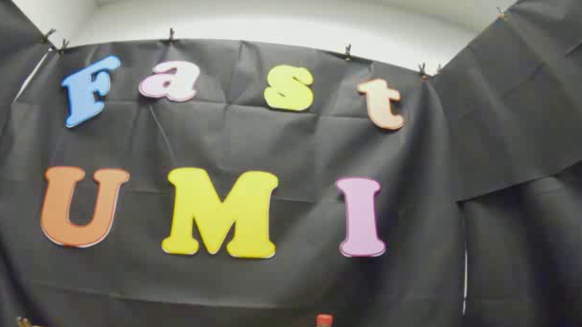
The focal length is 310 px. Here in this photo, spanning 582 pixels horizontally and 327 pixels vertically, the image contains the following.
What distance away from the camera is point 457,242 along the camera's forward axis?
3.194 ft

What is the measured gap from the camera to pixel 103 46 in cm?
110.9

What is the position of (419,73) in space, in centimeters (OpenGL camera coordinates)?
(61.9, 54.2, -136.3)

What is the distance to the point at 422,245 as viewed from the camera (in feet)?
3.209

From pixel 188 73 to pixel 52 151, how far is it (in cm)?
63.0

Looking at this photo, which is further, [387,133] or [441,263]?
[387,133]

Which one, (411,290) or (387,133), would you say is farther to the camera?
(387,133)

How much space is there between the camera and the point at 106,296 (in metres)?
0.720

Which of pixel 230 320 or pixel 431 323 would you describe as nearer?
pixel 230 320

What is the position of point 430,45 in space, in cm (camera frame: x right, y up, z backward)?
(84.7, 89.3, -163.2)

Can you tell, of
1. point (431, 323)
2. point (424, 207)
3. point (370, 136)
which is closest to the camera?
point (431, 323)

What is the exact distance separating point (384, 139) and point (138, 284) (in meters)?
1.053

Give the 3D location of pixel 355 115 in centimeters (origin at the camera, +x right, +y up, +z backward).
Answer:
(25.2, 22.8, -118.9)

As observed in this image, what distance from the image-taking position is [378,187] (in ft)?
3.491

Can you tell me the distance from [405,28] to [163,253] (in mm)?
1943

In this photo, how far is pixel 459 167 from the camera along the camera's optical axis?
1091 millimetres

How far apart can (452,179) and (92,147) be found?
1.358 meters

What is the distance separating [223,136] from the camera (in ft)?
3.460

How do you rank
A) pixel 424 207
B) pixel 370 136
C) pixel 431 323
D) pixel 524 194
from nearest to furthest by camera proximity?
pixel 524 194 → pixel 431 323 → pixel 424 207 → pixel 370 136

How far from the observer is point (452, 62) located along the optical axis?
3.942 ft

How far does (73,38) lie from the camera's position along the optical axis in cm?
113.6

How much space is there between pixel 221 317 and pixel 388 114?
42.10 inches

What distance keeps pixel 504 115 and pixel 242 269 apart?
42.65 inches
